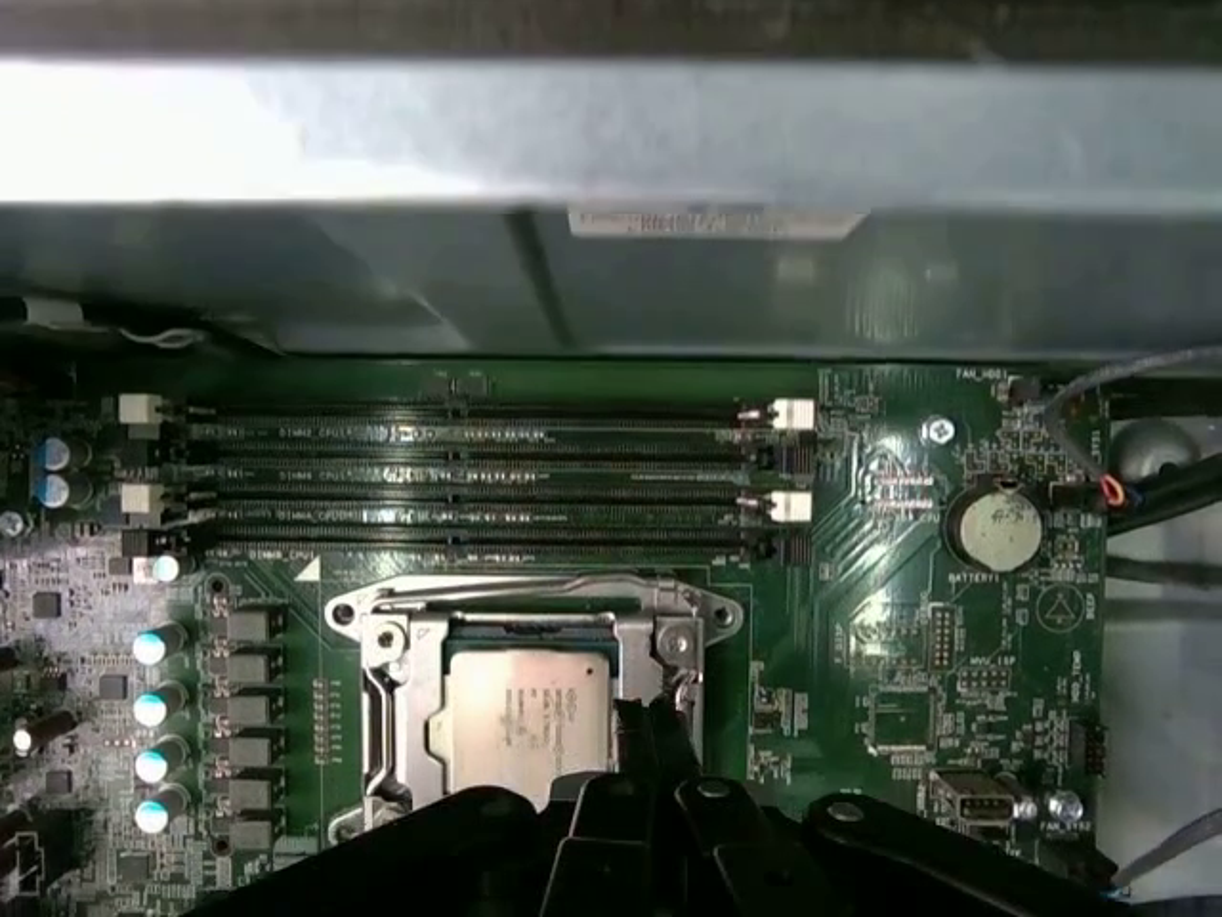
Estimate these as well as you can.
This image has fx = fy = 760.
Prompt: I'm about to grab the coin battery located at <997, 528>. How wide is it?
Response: 2.3 centimeters

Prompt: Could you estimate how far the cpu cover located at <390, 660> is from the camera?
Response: 18.3 centimeters

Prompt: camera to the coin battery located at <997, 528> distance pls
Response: 18.1 centimeters

